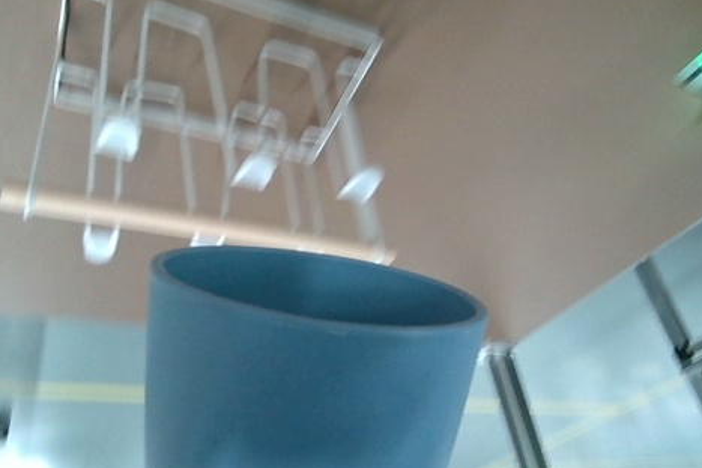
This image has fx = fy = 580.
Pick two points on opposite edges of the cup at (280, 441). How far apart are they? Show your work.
True span ≈ 6.6 cm
Opposite edges: (145, 438), (453, 445)
Apparent span = √((453 - 145)² + (445 - 438)²) = 308 px
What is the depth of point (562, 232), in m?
0.741
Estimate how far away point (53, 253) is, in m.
0.628
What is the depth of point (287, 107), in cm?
50.5
